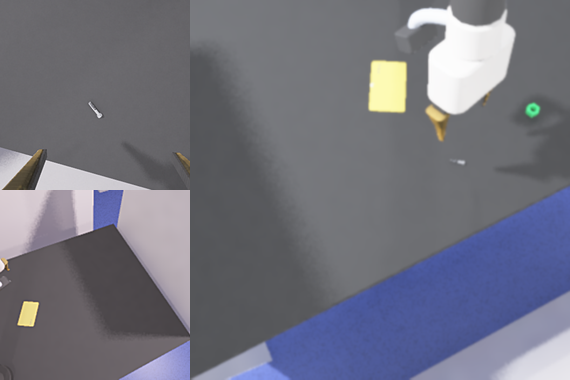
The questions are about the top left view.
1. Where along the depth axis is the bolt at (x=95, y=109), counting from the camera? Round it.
about 19 cm
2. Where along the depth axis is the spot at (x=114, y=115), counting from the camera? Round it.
about 20 cm
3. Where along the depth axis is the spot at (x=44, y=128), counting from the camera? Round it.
about 21 cm
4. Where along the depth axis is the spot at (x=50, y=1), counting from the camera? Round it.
about 14 cm
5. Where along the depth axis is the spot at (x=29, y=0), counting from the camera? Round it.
about 14 cm
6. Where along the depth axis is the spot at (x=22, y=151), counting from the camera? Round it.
about 24 cm
